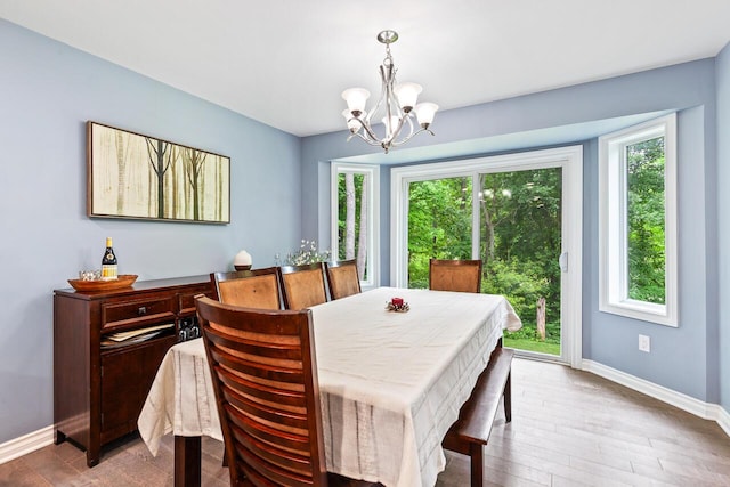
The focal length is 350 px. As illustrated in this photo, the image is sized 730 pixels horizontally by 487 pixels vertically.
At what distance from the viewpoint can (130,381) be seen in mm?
2129

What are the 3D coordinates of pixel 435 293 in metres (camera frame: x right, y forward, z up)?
(0.57, 2.81, -0.40)

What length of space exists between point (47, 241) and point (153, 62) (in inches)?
54.1

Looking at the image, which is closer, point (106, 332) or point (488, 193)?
point (106, 332)

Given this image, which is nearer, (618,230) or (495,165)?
(618,230)

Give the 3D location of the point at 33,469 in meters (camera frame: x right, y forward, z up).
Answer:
(-1.80, 1.90, -1.23)

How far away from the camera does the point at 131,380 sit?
7.01ft

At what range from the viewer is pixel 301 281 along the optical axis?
2.49 metres

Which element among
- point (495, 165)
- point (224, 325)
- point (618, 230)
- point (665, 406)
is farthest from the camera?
point (495, 165)

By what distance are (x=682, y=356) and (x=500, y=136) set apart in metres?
2.21

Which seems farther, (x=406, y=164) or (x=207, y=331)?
(x=406, y=164)

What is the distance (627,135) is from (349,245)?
9.79 ft

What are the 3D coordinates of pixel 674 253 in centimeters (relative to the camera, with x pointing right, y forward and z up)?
(232, 262, -8)

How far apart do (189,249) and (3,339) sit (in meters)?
1.25

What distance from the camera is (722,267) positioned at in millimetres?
2348

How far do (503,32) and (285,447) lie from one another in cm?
242

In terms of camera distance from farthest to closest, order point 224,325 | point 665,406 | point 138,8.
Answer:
point 665,406, point 138,8, point 224,325

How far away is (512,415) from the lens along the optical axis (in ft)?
8.18

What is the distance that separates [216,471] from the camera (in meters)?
1.89

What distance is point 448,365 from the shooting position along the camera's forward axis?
125 centimetres

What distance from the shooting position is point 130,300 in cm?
212

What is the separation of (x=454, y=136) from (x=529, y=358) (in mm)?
2438

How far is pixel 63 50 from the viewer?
2195 mm
